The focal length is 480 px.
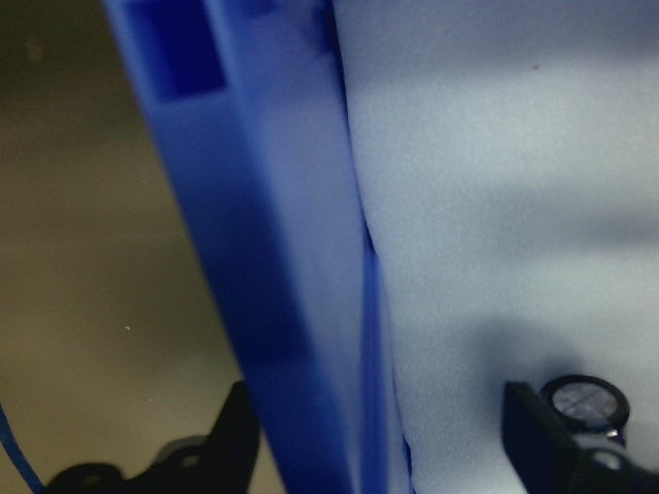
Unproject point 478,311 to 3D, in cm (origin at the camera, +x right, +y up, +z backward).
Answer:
(5.6, -2.5, -18.6)

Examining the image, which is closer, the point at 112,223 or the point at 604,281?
the point at 604,281

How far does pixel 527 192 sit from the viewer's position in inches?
6.56

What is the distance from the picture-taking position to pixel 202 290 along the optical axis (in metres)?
0.214

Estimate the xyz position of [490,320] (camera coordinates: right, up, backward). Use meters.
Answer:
(0.062, -0.029, -0.187)

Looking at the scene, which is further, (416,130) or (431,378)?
(431,378)

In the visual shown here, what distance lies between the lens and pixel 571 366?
0.193 metres

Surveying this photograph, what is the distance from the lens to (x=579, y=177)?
0.535ft

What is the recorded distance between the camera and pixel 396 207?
0.172m

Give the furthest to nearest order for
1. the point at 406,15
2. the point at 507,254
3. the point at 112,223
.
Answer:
1. the point at 112,223
2. the point at 507,254
3. the point at 406,15

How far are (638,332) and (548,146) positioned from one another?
0.085 metres

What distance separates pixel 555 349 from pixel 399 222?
3.28 inches

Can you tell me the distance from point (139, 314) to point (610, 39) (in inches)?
8.44

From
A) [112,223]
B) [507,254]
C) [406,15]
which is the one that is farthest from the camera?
[112,223]

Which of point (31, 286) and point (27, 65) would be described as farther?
point (31, 286)

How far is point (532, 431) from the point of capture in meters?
0.122

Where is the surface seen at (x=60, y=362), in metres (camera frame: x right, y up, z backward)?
(-0.136, -0.057, -0.237)

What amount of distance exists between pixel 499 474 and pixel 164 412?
16.6 centimetres

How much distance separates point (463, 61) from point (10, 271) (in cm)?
21.3

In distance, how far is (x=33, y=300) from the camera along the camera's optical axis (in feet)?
0.732

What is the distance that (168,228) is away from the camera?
20.3 cm

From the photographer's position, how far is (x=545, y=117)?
0.157 meters
